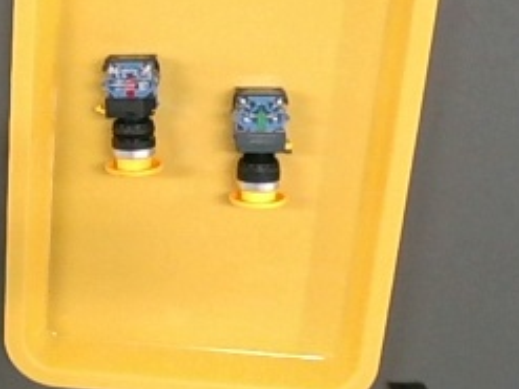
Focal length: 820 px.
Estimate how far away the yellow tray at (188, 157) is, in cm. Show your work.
True size ≈ 26.2 cm
Opposite edges: (10, 142), (410, 177)
Size in the image = sqrt((410 - 10)^2 + (177 - 142)^2) = 402 px
Depth = focal length * true size / size in the image = 820 * 26.2 / 402 = 53.4 cm
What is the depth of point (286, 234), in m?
0.573
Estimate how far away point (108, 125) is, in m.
0.556
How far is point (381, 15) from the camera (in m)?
0.532
